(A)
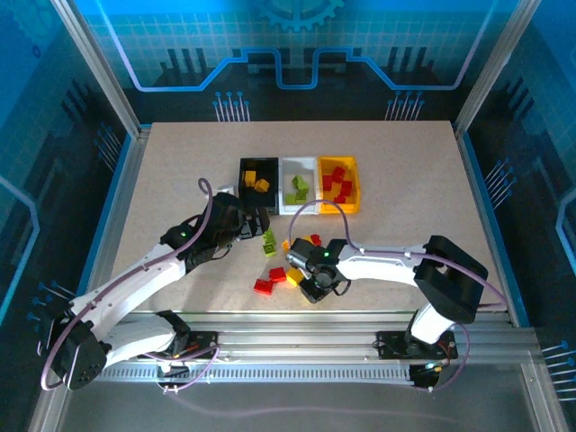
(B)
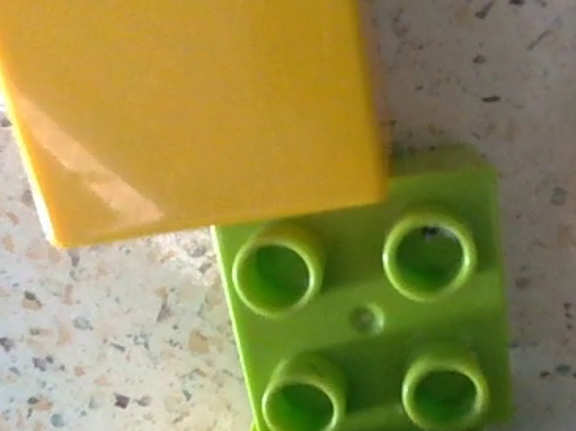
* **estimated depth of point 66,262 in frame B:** 0.096 metres
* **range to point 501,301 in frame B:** 0.065 metres
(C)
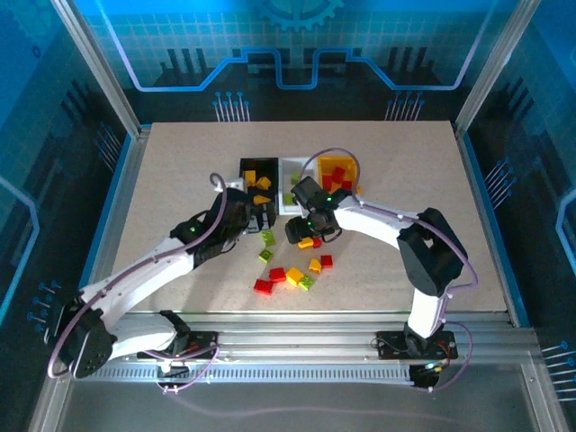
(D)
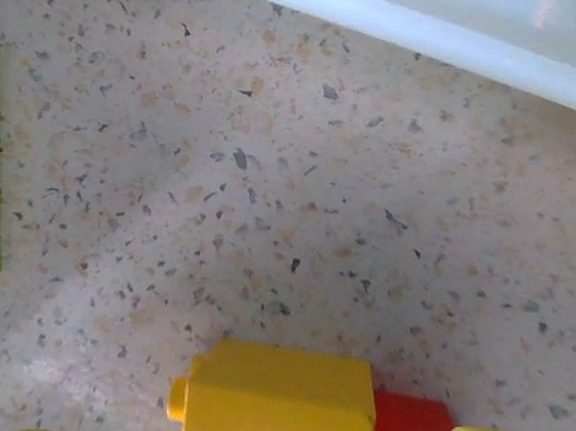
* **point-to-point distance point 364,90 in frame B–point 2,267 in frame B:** 0.070 metres
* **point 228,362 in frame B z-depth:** 0.095 metres
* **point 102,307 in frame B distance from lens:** 0.096 metres
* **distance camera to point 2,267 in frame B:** 0.098 metres
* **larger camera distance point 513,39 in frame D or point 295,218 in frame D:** point 295,218 in frame D
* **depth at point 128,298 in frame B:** 0.095 metres
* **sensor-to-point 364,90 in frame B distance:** 0.052 metres
